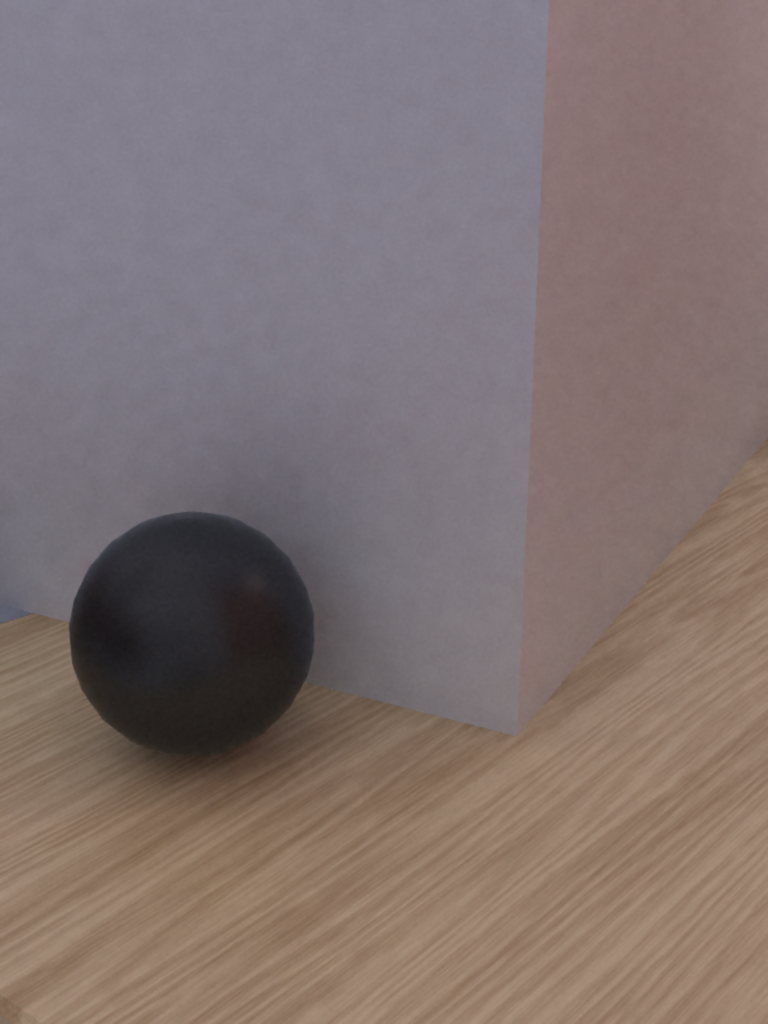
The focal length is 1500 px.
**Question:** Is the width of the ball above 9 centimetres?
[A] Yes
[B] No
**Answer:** B

